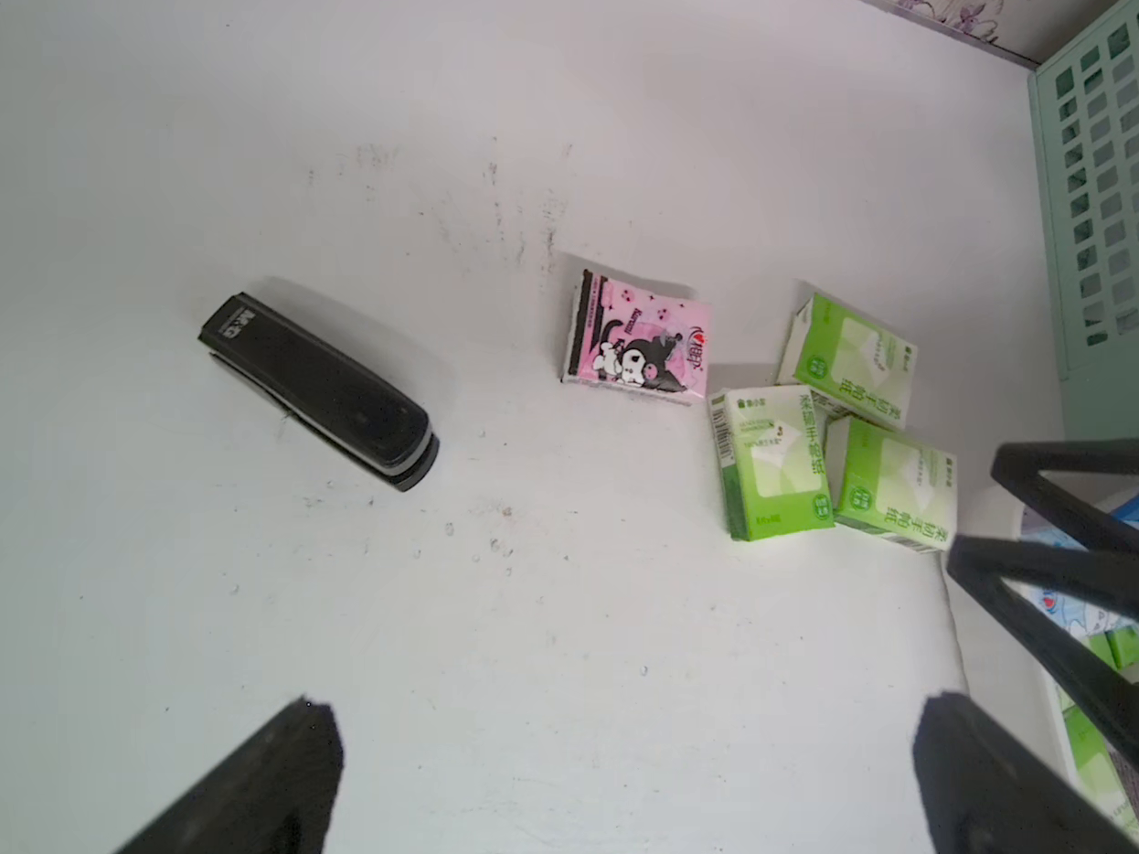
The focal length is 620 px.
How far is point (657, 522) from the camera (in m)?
0.322
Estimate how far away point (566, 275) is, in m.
0.345
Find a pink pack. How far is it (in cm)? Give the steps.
Pixel: (639, 333)
Edge pixels: (572, 324), (705, 350)
Size in the image = sqrt((705 - 572)^2 + (350 - 324)^2) = 136 px
Real size ≈ 7.1 cm
Distance from the camera = focal length * real size / size in the image = 620 * 7.1 / 136 = 32.4 cm
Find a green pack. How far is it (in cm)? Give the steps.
Pixel: (767, 421)
Edge pixels: (720, 468), (822, 452)
Size in the image = sqrt((822 - 720)^2 + (468 - 452)^2) = 103 px
Real size ≈ 5.7 cm
Distance from the camera = focal length * real size / size in the image = 620 * 5.7 / 103 = 34.3 cm
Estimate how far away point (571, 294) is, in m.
0.344
